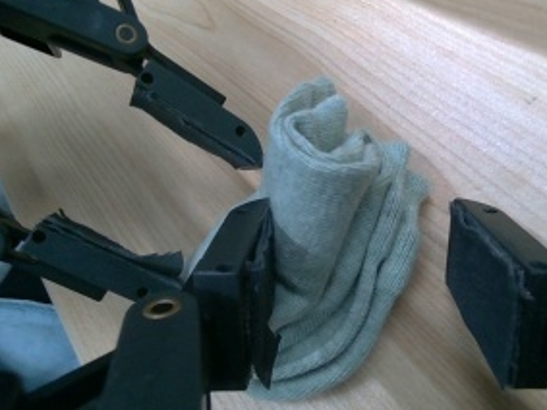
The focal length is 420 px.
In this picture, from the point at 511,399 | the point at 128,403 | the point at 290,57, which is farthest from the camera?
the point at 290,57

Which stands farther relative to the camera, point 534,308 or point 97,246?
point 97,246

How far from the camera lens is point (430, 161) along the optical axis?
0.119m

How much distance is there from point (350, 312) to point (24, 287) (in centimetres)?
29.6

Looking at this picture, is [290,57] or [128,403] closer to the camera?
[128,403]

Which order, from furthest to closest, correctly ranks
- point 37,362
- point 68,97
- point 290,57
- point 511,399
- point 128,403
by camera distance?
point 37,362, point 68,97, point 290,57, point 511,399, point 128,403

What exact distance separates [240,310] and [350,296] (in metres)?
0.037

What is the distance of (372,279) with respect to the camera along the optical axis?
0.094m

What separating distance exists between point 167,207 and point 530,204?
0.122m

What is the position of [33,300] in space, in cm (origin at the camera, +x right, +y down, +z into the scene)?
(-15.9, 6.4, 30.3)

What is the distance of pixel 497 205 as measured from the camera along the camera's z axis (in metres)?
0.105

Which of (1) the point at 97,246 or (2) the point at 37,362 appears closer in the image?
(1) the point at 97,246

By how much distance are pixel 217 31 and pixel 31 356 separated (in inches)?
9.21

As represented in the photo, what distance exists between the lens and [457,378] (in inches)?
3.74

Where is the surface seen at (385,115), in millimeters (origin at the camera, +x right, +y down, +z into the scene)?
(36, -29, 132)

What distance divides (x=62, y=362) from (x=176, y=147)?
0.188 meters

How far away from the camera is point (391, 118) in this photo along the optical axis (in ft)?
0.429

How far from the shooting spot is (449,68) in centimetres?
12.8

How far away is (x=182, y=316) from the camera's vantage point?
0.063 meters

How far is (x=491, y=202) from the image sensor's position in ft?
0.348

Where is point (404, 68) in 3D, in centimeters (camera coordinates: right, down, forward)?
(4.4, -4.6, 13.6)

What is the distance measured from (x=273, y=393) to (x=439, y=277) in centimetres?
5.3

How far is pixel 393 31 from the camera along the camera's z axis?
144 millimetres
